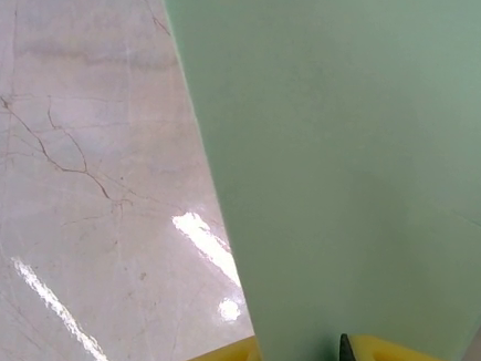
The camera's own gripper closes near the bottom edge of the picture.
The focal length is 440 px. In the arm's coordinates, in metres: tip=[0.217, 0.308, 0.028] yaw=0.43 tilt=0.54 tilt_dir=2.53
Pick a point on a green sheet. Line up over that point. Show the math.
Green sheet: at (395, 81)
Spot straight below the gripper: (310, 357)
Offset right in the image ≈ 0.017 m
Offset up in the image ≈ 0.061 m
Image right, in the arm's axes = (cos(yaw), sin(yaw)) = (cos(0.43), sin(0.43)) = (0.909, 0.417)
Image up, in the arm's axes = (-sin(yaw), cos(yaw)) = (-0.417, 0.909)
Move = offset right * image right + offset up * image up = 0.017 * (0.909, 0.417) + 0.061 * (-0.417, 0.909) = (-0.010, 0.063) m
New position = tip + move = (0.217, 0.308) + (-0.010, 0.063) = (0.207, 0.371) m
Distance to move = sqrt((-0.010)^2 + 0.063^2) = 0.064 m
Lined up already (within 0.02 m)? 0.064 >= 0.02, so no
